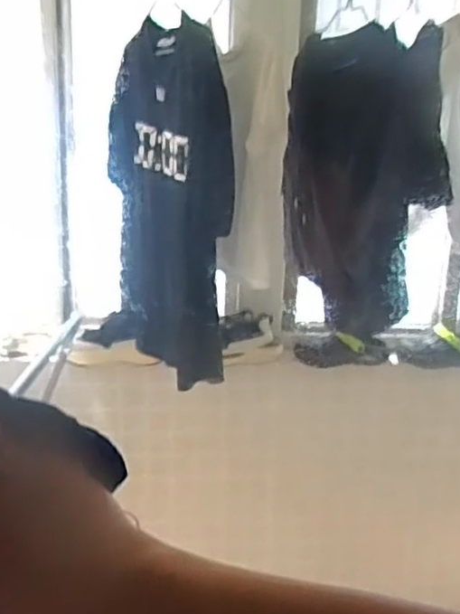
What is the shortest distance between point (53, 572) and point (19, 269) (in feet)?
5.172

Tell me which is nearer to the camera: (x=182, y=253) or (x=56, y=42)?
(x=182, y=253)

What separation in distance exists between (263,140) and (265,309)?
74.8 centimetres

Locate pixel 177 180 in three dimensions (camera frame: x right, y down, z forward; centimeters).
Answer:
(-10.7, -25.9, 128.8)

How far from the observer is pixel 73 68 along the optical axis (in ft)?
5.727

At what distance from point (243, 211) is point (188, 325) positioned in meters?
0.267

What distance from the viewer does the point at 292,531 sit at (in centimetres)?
201.6

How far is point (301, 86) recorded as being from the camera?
139.3 centimetres

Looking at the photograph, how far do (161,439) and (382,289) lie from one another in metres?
0.927

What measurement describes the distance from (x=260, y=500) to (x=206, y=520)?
0.591 feet

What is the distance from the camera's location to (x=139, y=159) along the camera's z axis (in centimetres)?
143.0

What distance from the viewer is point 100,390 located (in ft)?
6.195

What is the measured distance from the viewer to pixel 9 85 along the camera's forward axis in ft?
5.397

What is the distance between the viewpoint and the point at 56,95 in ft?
5.533

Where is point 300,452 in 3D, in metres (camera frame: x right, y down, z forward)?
(0.220, 0.452, 1.979)

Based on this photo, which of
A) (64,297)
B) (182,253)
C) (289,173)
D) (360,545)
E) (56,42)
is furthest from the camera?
(360,545)

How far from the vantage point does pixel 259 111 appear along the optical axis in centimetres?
115.2

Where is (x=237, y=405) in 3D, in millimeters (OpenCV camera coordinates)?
(23, 299, 1939)

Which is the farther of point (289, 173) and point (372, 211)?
point (289, 173)

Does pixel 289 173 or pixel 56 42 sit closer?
pixel 289 173

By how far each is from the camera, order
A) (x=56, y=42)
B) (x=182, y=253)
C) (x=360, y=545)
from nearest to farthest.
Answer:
(x=182, y=253) < (x=56, y=42) < (x=360, y=545)

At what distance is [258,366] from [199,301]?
660 mm

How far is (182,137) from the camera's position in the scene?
126.5cm
